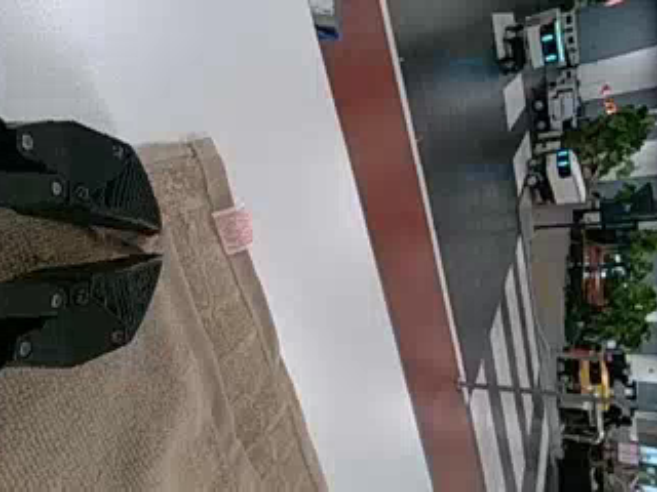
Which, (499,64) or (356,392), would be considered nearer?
(356,392)

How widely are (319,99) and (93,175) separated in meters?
0.25

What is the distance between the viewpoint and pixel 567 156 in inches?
258.68

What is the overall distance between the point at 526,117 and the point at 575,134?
1.35 metres

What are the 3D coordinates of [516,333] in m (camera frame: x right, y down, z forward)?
(2.249, 1.048, 5.419)

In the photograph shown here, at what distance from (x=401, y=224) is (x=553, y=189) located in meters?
4.71

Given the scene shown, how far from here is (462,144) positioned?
12.845 feet

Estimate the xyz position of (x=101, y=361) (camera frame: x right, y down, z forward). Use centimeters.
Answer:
(-10.2, 5.2, 19.4)

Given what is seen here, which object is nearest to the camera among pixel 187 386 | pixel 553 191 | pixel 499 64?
pixel 187 386

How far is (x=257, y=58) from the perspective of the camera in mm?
303

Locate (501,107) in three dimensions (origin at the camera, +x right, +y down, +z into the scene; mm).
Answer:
(2188, -1755, 5686)

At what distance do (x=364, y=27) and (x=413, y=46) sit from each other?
0.79 metres

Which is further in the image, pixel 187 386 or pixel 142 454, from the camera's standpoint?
pixel 187 386

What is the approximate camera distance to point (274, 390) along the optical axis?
0.953 feet

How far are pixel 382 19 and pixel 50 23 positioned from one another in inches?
108.05

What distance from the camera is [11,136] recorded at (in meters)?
0.12

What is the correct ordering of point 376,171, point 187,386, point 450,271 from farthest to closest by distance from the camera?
point 450,271, point 376,171, point 187,386

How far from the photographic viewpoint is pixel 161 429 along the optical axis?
0.715ft

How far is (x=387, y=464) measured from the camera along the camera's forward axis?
1.431ft

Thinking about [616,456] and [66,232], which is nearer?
[66,232]

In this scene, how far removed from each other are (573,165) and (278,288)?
23.750ft

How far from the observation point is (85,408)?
18.6 centimetres

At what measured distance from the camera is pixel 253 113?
29.5 centimetres
